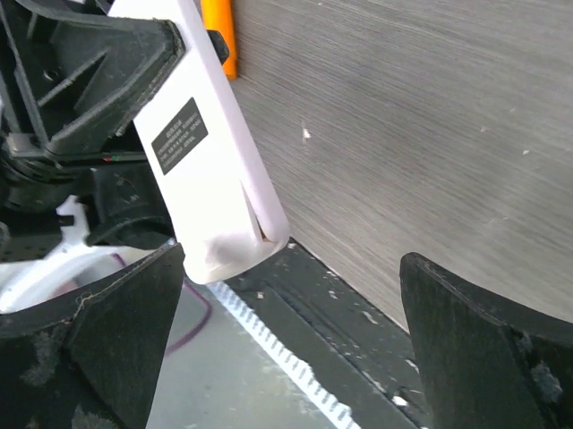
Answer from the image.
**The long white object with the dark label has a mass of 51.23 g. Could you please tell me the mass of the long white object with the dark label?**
51.23 g

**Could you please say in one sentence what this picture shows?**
It shows a close-up view between two dark gripper fingers of a labelled white object and black mechanical parts beside a wood-grain surface.

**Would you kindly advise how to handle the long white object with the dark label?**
Grip it gently by its sides.

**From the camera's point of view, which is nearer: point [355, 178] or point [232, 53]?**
Point [355, 178].

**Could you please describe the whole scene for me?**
A long white object with a dark printed label sits at the upper left, next to some black mechanical-looking parts, with a bright orange item behind it. A greyish wood-grain surface fills much of the right side, and a dark, scuffed strip and a pale grey area lie below. Two dark gripper fingers reach in from the bottom corners.

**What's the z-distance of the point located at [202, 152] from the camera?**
About 153 millimetres.

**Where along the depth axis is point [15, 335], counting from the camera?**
About 66 millimetres.

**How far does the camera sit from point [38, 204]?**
About 276 millimetres.

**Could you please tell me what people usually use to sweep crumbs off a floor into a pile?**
A broom

